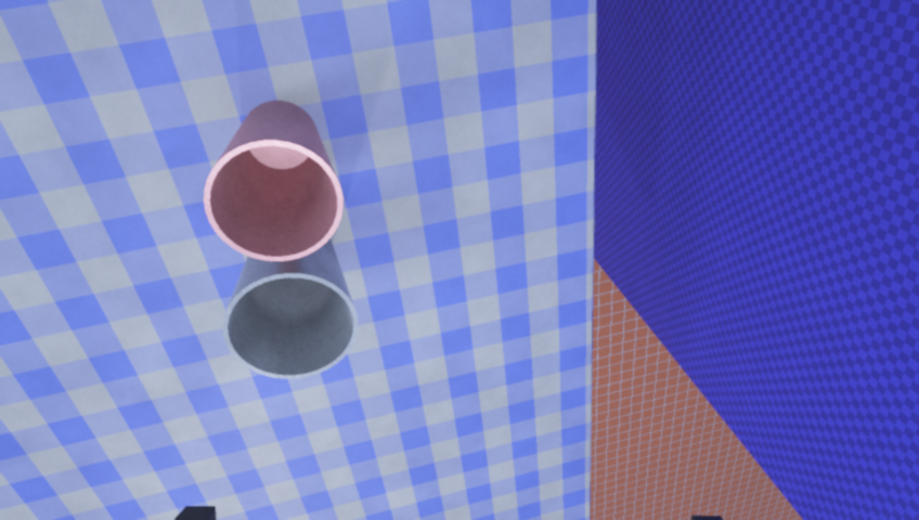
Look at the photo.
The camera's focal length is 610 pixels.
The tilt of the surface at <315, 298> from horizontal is 83°.
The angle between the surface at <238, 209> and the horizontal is 84°.
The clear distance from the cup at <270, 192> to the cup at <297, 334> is 1.0 cm.
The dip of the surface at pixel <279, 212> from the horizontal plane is 84°.
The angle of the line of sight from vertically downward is 34°.
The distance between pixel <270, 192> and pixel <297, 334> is 10.2 cm.
